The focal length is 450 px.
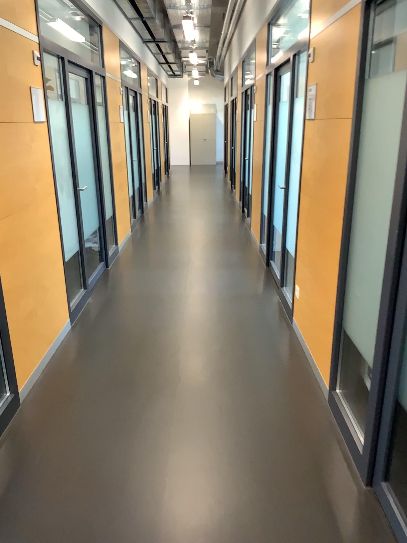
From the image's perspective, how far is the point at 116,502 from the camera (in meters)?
1.94

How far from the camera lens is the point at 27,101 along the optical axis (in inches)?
100

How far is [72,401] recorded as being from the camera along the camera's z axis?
2658mm

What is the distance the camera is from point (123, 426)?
2.44 metres

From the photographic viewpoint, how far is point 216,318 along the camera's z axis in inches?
149

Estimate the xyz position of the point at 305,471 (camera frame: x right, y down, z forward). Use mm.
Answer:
(481, 963, 2115)

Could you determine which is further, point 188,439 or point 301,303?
point 301,303

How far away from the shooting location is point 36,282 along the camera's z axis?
284 centimetres

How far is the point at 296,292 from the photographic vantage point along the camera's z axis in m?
3.37

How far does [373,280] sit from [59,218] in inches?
89.3

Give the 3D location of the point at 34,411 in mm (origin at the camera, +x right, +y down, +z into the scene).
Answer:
(-955, 825, 2551)

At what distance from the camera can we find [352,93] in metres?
2.16

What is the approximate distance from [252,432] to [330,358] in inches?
25.4

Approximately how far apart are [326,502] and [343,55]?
2156mm

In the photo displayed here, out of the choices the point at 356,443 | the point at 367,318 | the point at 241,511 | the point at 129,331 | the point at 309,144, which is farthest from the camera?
the point at 129,331

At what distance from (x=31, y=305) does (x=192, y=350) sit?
1.15m

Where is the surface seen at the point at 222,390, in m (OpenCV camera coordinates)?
(0.12, 0.76, 2.76)

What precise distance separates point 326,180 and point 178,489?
187 centimetres

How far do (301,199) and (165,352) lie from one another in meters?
1.48

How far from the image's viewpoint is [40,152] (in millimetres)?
2840

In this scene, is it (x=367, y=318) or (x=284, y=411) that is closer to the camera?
(x=367, y=318)

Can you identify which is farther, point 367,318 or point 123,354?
point 123,354

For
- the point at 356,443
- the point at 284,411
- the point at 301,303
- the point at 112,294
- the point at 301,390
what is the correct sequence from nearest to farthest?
the point at 356,443 → the point at 284,411 → the point at 301,390 → the point at 301,303 → the point at 112,294
